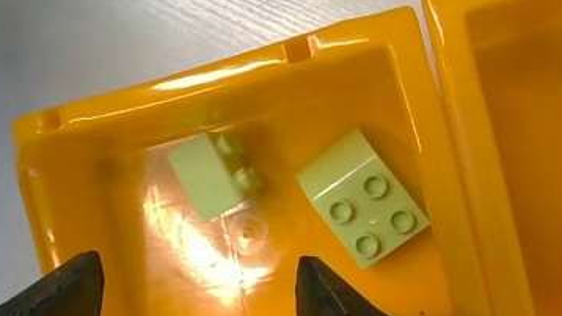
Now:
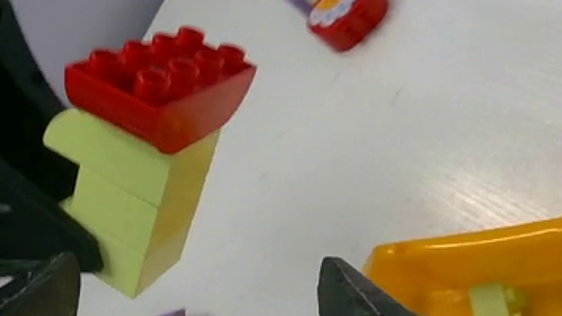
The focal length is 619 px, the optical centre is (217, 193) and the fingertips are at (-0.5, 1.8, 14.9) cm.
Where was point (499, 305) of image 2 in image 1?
[213, 163]
